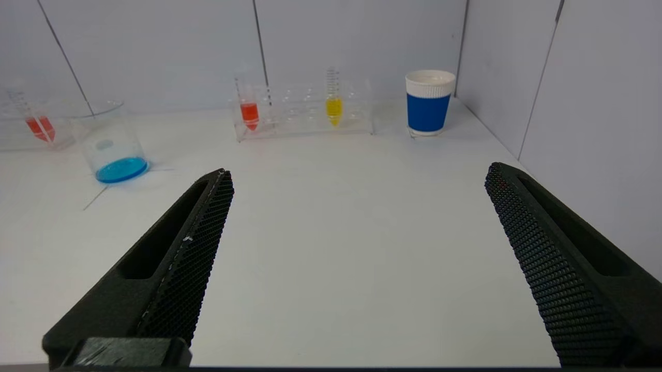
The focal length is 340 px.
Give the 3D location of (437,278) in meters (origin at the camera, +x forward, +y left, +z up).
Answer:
(0.316, -0.097, -0.083)

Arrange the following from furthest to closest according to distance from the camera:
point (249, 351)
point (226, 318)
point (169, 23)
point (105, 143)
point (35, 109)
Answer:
point (169, 23) > point (35, 109) > point (105, 143) > point (226, 318) > point (249, 351)

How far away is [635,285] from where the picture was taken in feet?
0.235

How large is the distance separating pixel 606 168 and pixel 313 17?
531mm

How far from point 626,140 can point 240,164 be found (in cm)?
46.4

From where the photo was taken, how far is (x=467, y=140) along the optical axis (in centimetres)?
54.8

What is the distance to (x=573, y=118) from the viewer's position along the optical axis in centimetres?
36.9

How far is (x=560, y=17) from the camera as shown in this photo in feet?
1.238

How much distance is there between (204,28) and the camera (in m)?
0.645

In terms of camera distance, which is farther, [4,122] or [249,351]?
[4,122]

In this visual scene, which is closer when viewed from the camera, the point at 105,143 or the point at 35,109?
the point at 105,143

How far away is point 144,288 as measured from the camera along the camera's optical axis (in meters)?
0.074

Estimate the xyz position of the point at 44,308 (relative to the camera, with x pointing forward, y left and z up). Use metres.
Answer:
(0.312, 0.270, -0.110)

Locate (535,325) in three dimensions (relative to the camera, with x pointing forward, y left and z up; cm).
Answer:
(27.0, -16.3, -10.9)

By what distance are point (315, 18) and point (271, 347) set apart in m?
0.583

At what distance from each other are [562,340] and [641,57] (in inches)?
12.66

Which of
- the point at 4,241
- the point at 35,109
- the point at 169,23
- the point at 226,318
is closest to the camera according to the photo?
the point at 226,318

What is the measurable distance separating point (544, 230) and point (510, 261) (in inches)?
10.74

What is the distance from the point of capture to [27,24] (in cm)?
64.1

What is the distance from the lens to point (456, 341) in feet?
0.863

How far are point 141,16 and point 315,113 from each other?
0.390 meters

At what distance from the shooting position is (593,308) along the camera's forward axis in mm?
71

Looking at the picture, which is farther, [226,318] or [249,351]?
[226,318]
